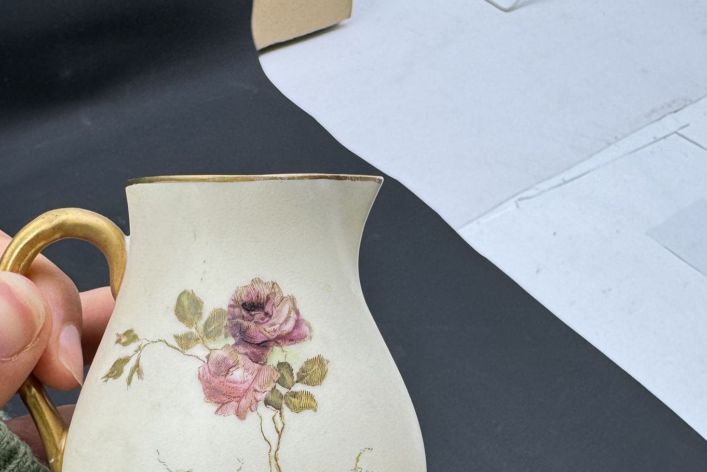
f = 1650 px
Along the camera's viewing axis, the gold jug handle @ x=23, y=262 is 37.9 cm out.
